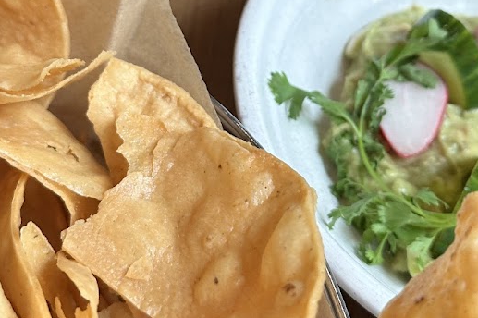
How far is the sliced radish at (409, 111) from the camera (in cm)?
34.3
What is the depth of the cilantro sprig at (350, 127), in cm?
32.7
